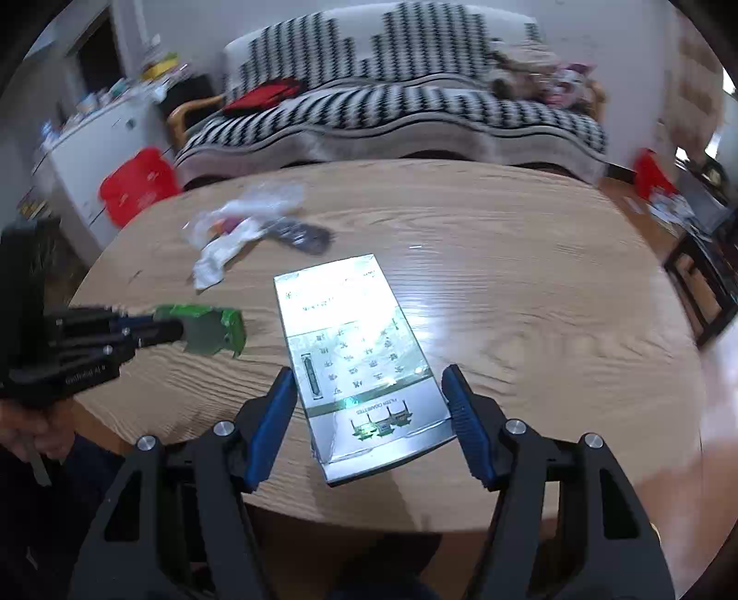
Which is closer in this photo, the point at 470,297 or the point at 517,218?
the point at 470,297

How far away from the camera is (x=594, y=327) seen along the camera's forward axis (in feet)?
0.743

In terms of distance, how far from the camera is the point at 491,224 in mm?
336

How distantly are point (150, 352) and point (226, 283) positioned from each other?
0.137 meters

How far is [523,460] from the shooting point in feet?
0.195

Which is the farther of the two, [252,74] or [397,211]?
[252,74]

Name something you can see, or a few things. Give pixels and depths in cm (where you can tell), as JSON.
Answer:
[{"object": "flat silver-green box", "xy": [360, 360], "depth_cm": 11.8}, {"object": "red stool", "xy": [139, 184]}, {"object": "white cabinet", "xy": [97, 143]}]

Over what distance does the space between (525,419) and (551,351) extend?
7.2 centimetres

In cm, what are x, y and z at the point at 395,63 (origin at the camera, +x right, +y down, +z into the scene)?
(10.9, -104.0, 90.4)

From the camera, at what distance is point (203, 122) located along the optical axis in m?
0.900

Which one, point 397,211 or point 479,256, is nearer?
point 479,256

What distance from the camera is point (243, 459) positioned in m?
0.067

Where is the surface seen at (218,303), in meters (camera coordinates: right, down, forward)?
(-0.181, 0.002, 0.303)

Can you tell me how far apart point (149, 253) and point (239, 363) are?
36.7cm

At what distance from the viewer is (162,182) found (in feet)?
2.681

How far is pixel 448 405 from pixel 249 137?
1.001m

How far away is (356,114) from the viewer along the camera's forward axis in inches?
28.28

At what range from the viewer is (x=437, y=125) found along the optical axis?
0.692 m
